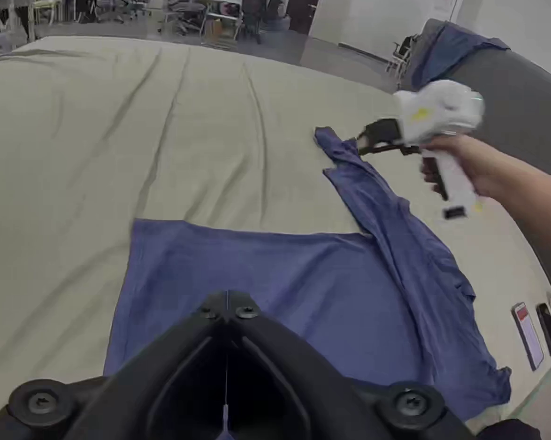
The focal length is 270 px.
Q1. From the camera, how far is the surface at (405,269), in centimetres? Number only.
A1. 43.1

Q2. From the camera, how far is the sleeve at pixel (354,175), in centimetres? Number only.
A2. 56.7

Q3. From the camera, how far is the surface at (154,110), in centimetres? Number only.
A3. 52.0

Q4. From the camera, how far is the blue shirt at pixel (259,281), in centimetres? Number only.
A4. 34.0

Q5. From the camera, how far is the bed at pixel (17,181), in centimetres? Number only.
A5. 28.3

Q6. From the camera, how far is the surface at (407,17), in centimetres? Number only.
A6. 571.9

